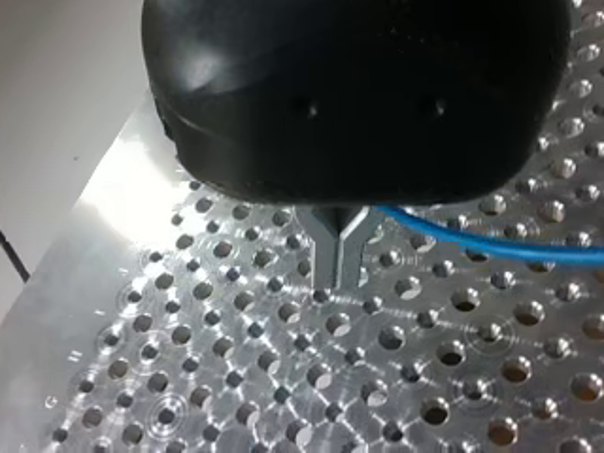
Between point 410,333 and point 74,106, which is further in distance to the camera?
point 74,106

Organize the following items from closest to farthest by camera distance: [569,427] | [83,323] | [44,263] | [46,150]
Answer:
[569,427], [83,323], [44,263], [46,150]

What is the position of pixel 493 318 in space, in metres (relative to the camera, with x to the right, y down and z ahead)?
(0.064, 0.031, 0.192)

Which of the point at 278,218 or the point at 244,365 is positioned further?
the point at 278,218

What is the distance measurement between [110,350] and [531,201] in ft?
0.57

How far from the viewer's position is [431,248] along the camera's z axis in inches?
8.34

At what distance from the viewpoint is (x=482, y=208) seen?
0.708 ft

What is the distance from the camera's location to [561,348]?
0.596 feet

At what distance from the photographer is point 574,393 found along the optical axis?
17.4 centimetres

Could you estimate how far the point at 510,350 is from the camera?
0.609ft

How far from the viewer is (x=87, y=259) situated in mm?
261

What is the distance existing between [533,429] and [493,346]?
1.08 inches

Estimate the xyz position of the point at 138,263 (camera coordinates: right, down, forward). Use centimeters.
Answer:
(-7.2, 1.6, 25.1)

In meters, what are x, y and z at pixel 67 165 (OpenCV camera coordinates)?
(-0.499, -0.130, 1.215)

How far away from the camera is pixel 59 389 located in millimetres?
226

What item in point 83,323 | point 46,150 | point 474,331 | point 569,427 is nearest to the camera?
point 569,427

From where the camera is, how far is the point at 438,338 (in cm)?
19.4

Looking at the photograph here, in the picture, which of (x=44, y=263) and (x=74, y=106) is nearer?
(x=44, y=263)

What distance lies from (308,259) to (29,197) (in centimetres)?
111.7

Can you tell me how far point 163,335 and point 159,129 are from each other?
0.385 feet

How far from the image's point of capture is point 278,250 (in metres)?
0.23

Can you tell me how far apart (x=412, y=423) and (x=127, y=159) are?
19.0 centimetres

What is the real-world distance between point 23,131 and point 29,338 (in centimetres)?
120.4
